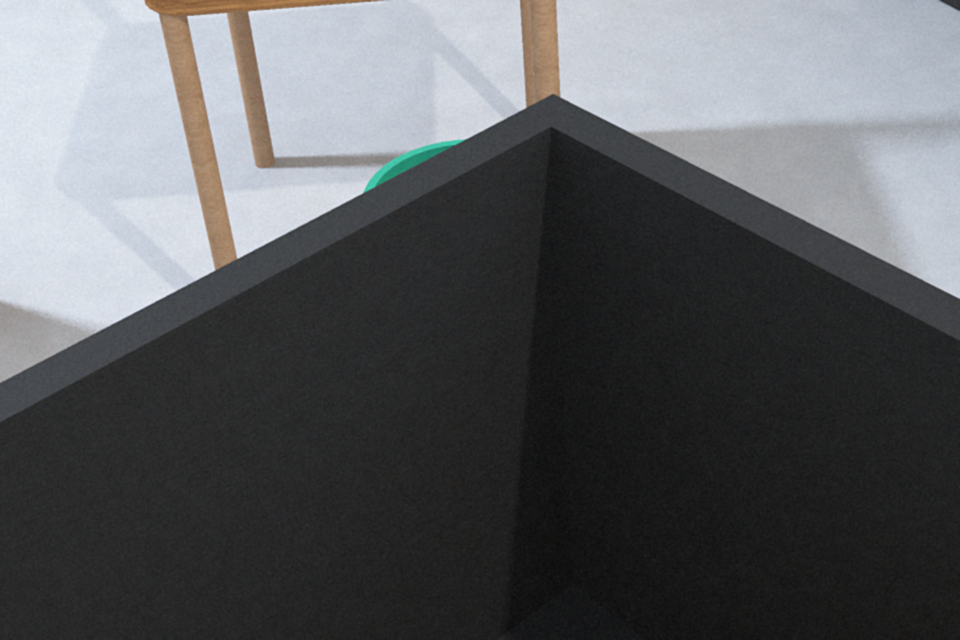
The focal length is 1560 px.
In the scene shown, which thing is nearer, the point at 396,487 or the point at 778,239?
the point at 778,239

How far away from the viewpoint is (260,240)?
6.611 feet

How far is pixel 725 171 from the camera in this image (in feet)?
6.77

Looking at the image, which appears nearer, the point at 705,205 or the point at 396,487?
the point at 705,205

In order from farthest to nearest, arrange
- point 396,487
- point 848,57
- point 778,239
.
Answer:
1. point 848,57
2. point 396,487
3. point 778,239

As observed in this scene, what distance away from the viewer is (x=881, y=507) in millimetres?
352

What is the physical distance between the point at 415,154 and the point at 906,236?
150.8 centimetres

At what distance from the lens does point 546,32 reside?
160.9 cm

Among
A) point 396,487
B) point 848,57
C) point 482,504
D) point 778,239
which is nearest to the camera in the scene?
point 778,239

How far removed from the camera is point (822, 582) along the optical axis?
0.38 metres

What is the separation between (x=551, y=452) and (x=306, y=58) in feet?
6.59

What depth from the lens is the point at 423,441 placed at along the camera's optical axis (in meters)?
0.40

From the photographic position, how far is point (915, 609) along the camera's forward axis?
1.181ft

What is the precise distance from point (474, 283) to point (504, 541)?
0.10 m

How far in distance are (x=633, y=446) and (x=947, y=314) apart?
12.4cm

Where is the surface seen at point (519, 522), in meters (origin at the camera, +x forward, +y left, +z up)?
(0.451, -0.011, -0.059)

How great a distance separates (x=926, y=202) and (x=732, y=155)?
26.5 centimetres

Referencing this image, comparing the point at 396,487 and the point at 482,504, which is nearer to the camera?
the point at 396,487

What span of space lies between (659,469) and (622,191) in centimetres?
8.5

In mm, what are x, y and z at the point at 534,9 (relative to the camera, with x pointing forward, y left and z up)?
(1596, -56, 319)

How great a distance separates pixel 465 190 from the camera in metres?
0.37

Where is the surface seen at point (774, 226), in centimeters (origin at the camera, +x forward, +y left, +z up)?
(34.4, -6.5, 2.1)

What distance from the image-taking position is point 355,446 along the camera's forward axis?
38.7cm
